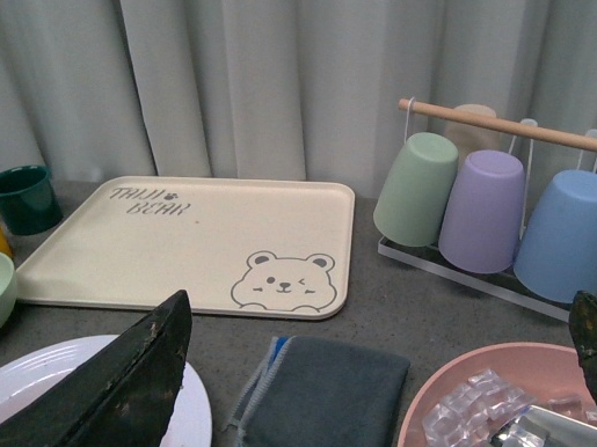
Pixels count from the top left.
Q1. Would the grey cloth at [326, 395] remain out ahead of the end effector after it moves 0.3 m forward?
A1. no

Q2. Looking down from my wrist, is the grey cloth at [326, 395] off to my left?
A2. yes

